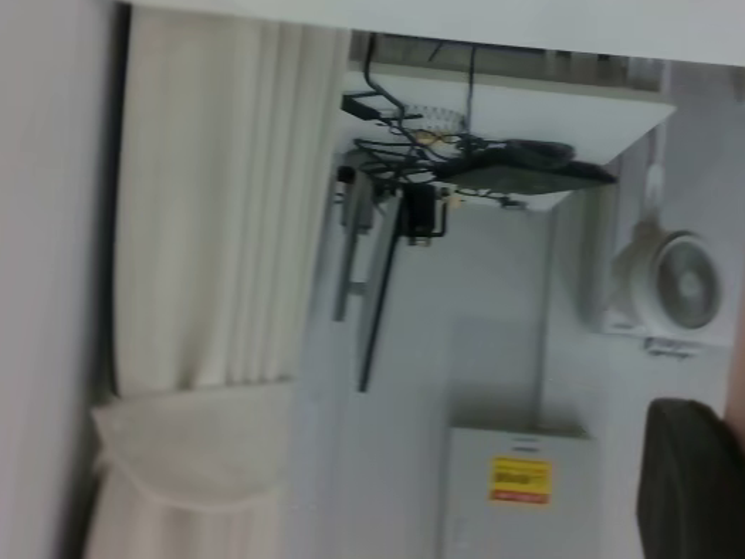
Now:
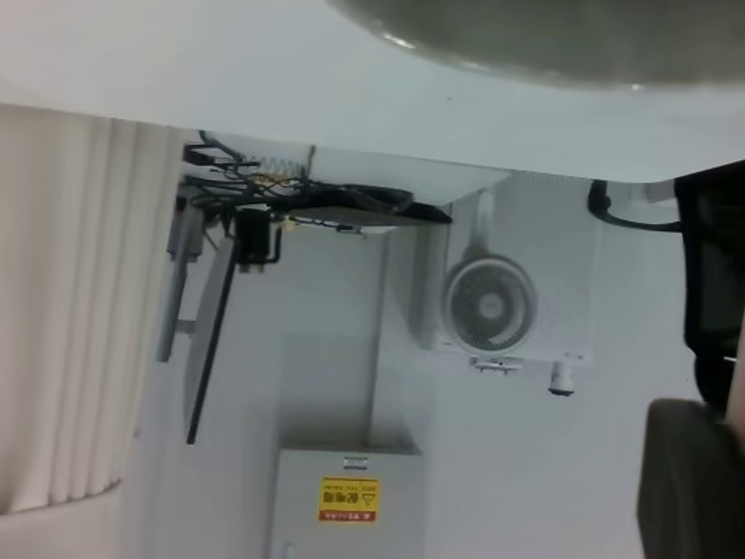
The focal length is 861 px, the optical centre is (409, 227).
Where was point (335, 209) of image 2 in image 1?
[497, 170]
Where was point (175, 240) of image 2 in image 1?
[345, 210]
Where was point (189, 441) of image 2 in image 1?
[361, 390]
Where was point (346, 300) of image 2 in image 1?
[513, 282]
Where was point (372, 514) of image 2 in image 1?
[544, 496]
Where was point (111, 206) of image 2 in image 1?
[279, 111]
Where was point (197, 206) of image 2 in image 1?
[366, 173]
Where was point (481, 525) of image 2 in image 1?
hidden
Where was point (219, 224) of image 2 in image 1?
[386, 196]
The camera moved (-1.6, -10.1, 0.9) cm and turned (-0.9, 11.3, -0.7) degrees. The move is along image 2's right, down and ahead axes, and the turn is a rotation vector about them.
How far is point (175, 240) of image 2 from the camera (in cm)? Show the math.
Match in image 1: (345, 210)
Lens distortion: small
With the camera's turn undone = (345, 210) rotated by (0.9, -11.3, 0.7) degrees = (170, 194)
Parallax in y = 194 − 240 = -46 px
Pixels from centre = 194 − 227 = -33 px
Depth = (focal length × move down − pixels from centre × move ahead) ÷ parallax = (861 × (-10.1) − (-33) × 0.9) ÷ (-46) = (-8696.1 − (-29.7)) ÷ (-46) = -8666.4 ÷ (-46) = 188.4 cm
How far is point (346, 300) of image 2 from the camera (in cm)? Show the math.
Match in image 1: (513, 282)
Lens distortion: small
With the camera's turn undone = (513, 282) rotated by (0.9, -11.3, 0.7) degrees = (342, 268)
Parallax in y = 268 − 300 = -32 px
Pixels from centre = 268 − 227 = 41 px
Depth = (focal length × move down − pixels from centre × move ahead) ÷ parallax = (861 × (-10.1) − 41 × 0.9) ÷ (-32) = (-8696.1 − 36.9) ÷ (-32) = -8733 ÷ (-32) = 272.9 cm
